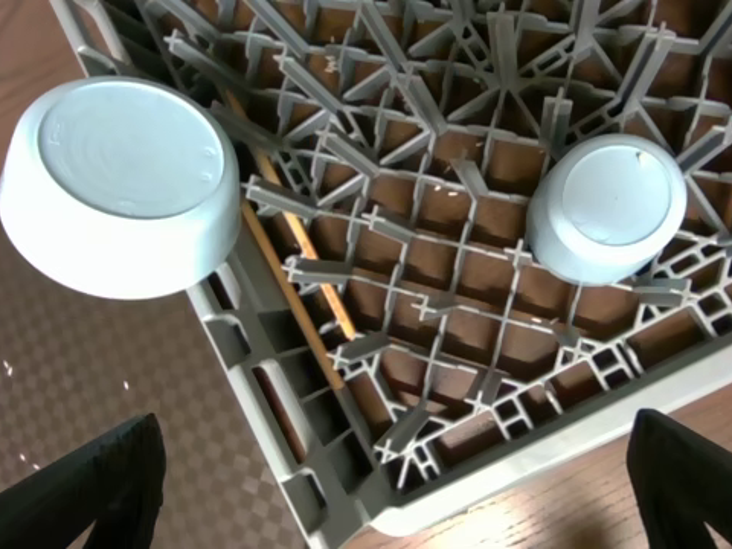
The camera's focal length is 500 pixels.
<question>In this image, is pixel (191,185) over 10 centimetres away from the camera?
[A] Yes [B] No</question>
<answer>[A]</answer>
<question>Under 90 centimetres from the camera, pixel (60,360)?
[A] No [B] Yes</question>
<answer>[B]</answer>
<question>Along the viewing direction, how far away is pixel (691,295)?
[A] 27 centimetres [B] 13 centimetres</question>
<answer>[A]</answer>
